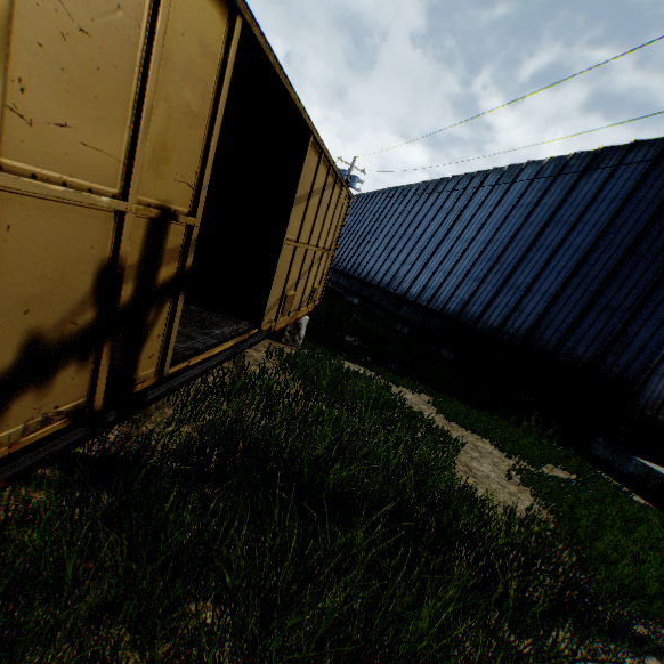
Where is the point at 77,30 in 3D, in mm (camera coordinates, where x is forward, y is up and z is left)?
(1772, 1416, 1193)

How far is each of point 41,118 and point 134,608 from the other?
2.57 m

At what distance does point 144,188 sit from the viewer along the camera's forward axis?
2524 millimetres

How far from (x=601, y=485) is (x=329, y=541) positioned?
7904 mm

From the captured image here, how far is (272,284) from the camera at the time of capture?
5.81 metres

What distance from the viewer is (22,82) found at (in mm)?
1624

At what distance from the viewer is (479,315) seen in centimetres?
1673

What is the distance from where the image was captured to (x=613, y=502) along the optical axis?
23.0 feet

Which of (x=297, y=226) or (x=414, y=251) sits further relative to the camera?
(x=414, y=251)

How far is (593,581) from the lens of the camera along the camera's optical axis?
4006mm

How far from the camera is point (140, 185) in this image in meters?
2.48

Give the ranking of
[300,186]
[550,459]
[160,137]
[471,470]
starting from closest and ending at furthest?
[160,137] → [300,186] → [471,470] → [550,459]

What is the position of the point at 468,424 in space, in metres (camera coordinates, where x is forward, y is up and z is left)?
(8.37, -2.16, -3.18)

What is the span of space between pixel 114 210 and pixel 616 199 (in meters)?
17.7

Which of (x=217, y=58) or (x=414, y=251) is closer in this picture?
(x=217, y=58)

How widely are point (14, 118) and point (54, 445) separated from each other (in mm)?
1804

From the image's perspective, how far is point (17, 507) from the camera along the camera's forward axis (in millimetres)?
2160

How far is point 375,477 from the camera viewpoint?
4.15 meters

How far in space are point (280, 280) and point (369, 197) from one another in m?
37.6

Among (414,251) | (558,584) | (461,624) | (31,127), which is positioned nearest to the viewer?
(31,127)

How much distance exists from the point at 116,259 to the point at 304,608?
2472mm

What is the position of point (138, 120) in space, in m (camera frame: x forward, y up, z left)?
(2.25, 1.27, 1.16)

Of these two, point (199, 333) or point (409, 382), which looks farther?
point (409, 382)
